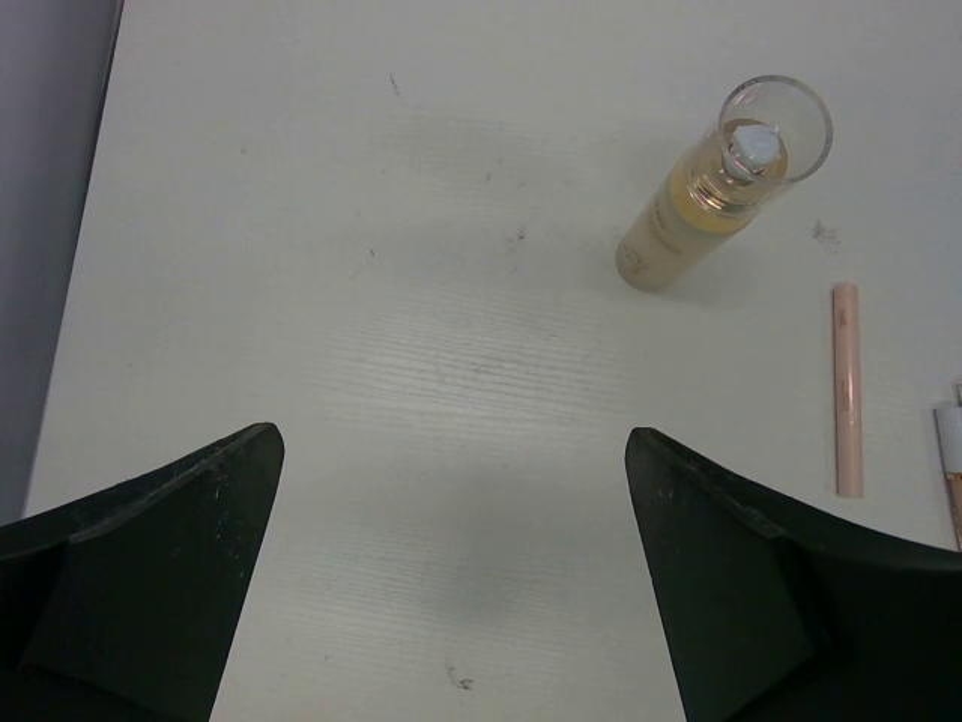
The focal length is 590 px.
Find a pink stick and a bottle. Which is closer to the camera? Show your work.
Pink stick: at (847, 292), depth ≈ 35.9 cm
Bottle: at (770, 142), depth ≈ 21.4 cm
Comparison: 21.4 < 35.9
Closer: bottle
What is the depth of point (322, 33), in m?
0.392
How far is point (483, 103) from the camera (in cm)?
38.3
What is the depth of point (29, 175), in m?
0.385
